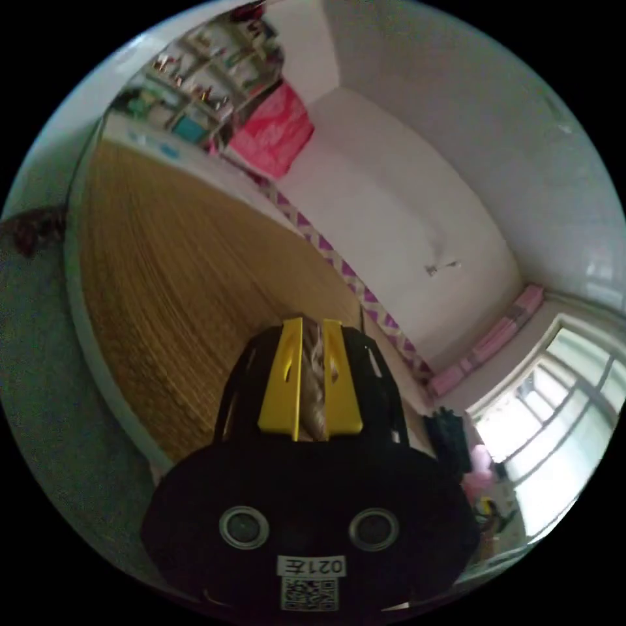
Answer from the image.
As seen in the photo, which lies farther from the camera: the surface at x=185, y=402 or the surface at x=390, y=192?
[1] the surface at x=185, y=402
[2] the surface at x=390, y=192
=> 2
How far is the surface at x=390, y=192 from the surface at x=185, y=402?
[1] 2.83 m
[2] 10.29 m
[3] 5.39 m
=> 1
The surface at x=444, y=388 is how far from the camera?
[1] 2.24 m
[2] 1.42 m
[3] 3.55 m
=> 1
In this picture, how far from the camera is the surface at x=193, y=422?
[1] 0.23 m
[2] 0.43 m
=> 1
